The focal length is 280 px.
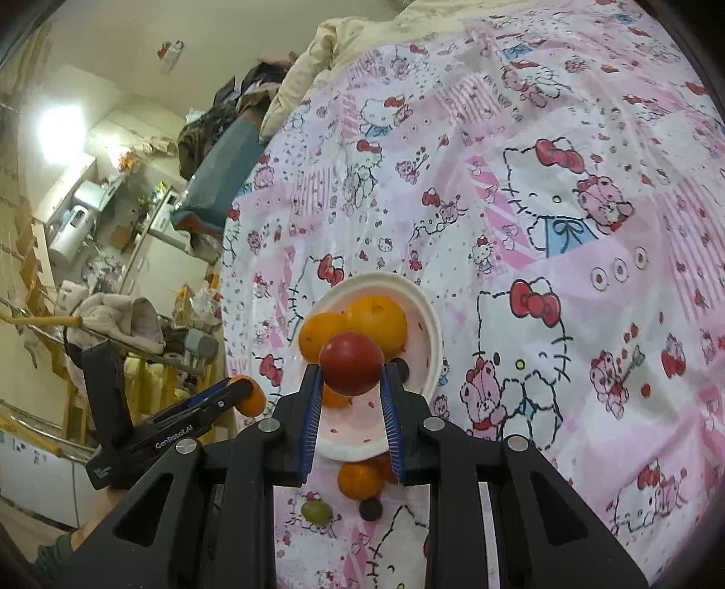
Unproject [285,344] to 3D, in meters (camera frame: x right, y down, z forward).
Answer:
(-0.090, 0.058, 0.376)

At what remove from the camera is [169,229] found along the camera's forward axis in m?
2.217

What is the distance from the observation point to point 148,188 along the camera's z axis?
2.257 metres

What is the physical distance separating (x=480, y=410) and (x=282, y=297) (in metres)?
0.318

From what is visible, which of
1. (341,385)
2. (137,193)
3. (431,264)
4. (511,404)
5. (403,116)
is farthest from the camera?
(137,193)

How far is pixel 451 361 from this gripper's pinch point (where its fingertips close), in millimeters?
130

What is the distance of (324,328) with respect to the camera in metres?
0.287

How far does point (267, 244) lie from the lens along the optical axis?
0.489 metres

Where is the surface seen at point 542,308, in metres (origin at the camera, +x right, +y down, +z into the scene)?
(0.142, 0.005, 0.173)

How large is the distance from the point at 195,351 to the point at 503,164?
2.066m

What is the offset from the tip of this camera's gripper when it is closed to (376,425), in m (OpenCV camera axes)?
(0.023, 0.083, 0.122)

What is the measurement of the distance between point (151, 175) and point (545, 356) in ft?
10.824

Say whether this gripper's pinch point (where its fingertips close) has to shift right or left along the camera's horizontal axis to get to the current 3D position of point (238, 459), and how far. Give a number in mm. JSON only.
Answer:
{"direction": "left", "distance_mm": 30}

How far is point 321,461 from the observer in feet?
0.900

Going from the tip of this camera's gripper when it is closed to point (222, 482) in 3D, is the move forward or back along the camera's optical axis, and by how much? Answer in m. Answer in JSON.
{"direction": "back", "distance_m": 0.070}

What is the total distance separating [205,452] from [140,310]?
1.567m

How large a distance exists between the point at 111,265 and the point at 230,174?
2.384 metres

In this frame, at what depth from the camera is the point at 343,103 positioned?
45.7cm

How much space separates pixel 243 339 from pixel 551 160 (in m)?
0.536

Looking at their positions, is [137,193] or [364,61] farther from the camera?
[137,193]

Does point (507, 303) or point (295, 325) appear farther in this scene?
point (295, 325)

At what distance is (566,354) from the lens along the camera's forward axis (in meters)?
0.156

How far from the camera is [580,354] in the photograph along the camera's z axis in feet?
0.493

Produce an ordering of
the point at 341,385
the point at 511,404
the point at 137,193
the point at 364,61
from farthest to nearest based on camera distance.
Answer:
the point at 137,193
the point at 364,61
the point at 511,404
the point at 341,385

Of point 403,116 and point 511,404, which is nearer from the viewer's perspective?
point 511,404

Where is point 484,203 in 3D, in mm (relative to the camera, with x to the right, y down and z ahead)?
(132, -97, 243)

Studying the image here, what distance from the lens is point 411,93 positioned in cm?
39.5
